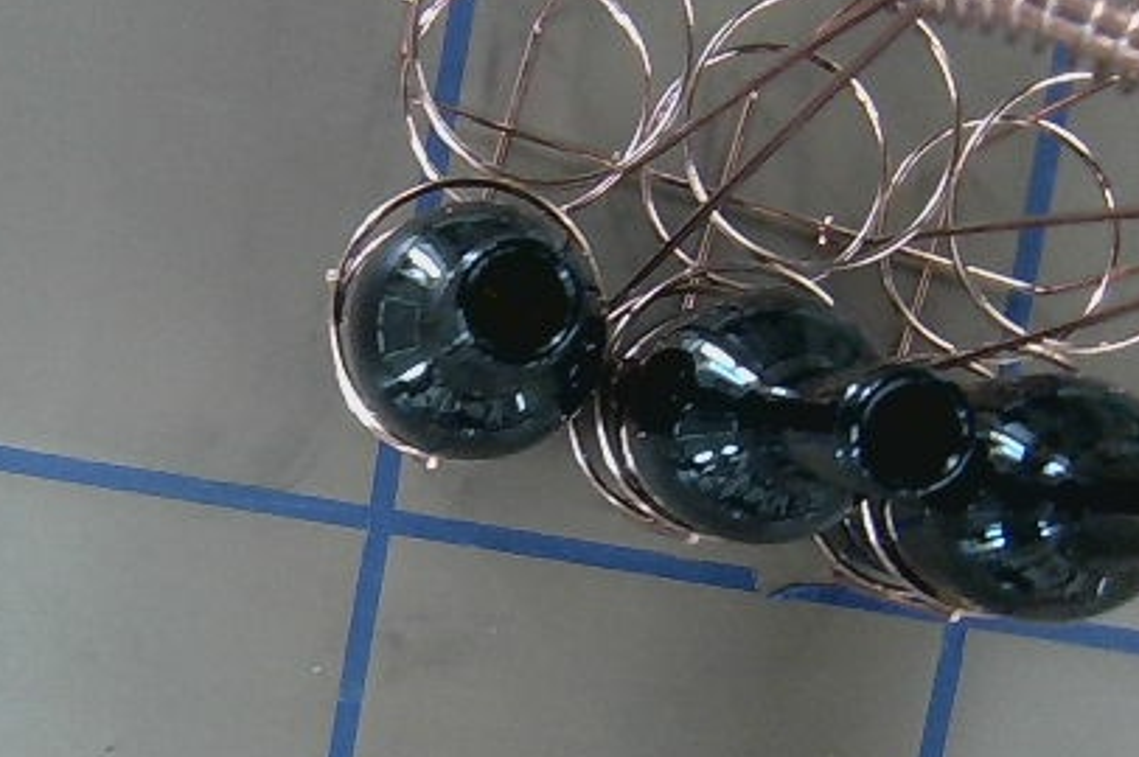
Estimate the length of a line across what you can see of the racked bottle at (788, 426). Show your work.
Real size ≈ 6.8 cm
Edge pixels: (740, 297), (826, 525)
Size in pixels = sqrt((826 - 740)^2 + (525 - 297)^2) = 244 px
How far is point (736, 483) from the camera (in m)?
0.348
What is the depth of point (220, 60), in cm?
49.9
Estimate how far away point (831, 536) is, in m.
0.445
